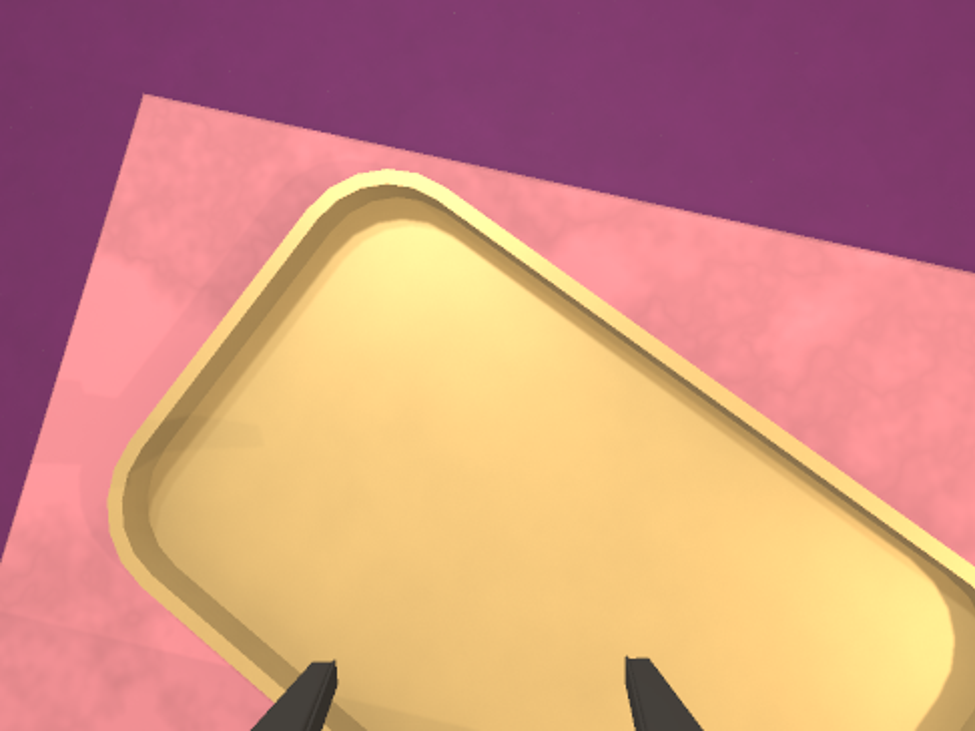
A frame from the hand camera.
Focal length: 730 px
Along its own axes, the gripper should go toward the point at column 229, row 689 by 10.7 cm left and 9.3 cm down.
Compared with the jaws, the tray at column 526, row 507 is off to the right.
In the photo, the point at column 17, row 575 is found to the left of the gripper.
